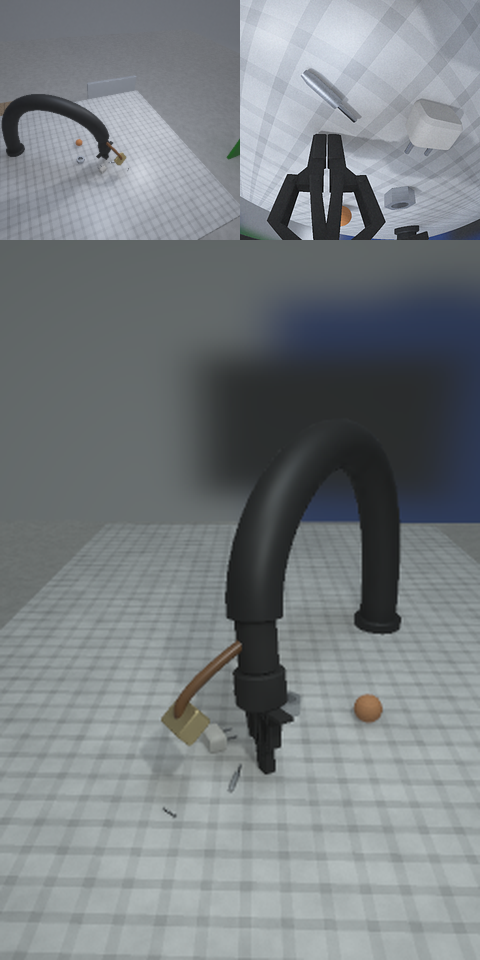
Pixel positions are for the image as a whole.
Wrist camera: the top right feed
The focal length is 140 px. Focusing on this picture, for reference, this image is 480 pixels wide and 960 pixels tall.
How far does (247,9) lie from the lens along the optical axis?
0.051m

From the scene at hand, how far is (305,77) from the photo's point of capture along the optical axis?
7.9cm

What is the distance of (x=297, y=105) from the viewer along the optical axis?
10.0cm

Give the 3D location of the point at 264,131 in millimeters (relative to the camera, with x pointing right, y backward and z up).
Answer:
(-94, -119, -11)

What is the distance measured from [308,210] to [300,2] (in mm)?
376

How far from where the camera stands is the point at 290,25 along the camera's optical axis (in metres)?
0.064

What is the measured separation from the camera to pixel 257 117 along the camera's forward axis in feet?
0.355

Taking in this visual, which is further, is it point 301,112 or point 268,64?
point 301,112

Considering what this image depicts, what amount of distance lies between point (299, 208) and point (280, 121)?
291 mm

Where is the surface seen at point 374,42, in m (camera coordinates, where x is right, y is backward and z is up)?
(0.010, -0.073, 0.043)

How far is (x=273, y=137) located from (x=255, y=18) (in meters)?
0.110

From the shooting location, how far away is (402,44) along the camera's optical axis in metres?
0.073

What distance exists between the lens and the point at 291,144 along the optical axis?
0.423ft

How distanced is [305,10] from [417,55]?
2.74 inches

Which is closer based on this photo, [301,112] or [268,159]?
[301,112]

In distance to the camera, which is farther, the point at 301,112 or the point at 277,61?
the point at 301,112

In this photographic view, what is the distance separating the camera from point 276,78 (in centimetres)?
8.5
